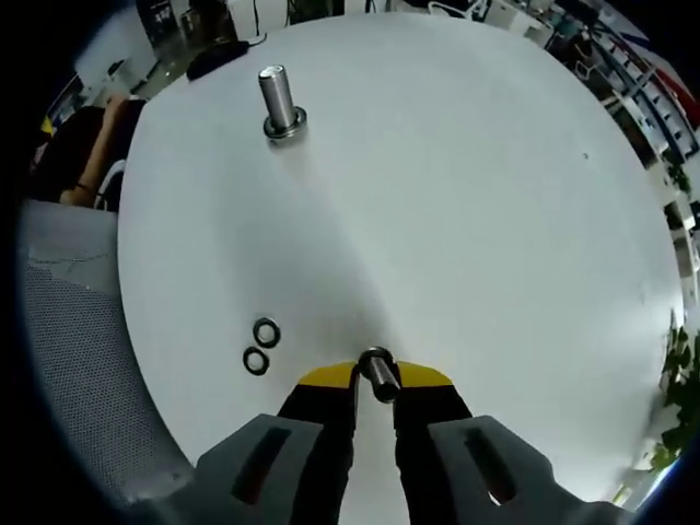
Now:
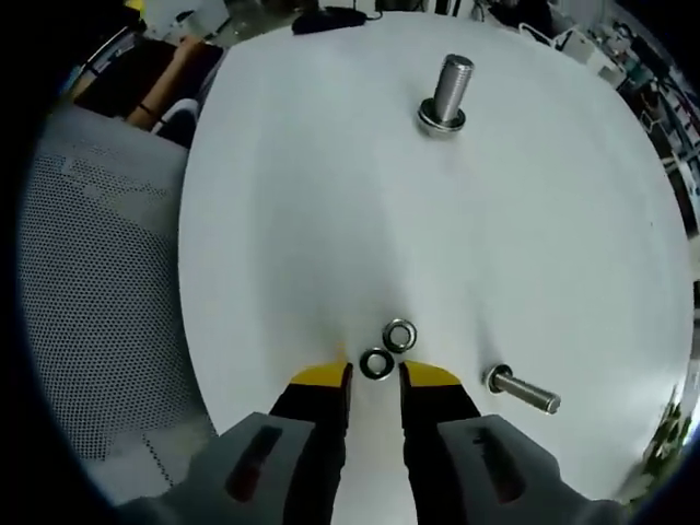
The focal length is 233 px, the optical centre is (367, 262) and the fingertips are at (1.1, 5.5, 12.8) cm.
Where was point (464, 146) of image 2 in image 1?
[312, 145]
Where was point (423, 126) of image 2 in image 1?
[270, 138]
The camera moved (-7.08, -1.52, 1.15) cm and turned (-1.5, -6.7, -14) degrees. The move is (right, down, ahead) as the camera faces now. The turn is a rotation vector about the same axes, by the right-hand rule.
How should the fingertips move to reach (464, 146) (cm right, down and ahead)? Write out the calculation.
Same point in image 1: (312, 145)
Lens distortion: too large to triangulate
Estimated depth ~ 14.7 cm
Right of the camera ~ 7.3 cm
Down from the camera ~ -8.7 cm
Offset = (right, down, depth) - fingertips = (7.3, -8.7, 14.7) - (1.1, 5.5, 12.8) = (6.2, -14.2, 1.9) cm
Would the fingertips close on that exact spot? no
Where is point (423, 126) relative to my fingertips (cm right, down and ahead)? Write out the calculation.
Same point in image 1: (270, 138)
Lens distortion: too large to triangulate
Estimated depth ~ 14.1 cm
Right of the camera ~ 4.0 cm
Down from the camera ~ -9.7 cm
Offset = (right, down, depth) - fingertips = (4.0, -9.7, 14.1) - (1.1, 5.5, 12.8) = (2.9, -15.2, 1.3) cm
Would the fingertips close on that exact spot? no
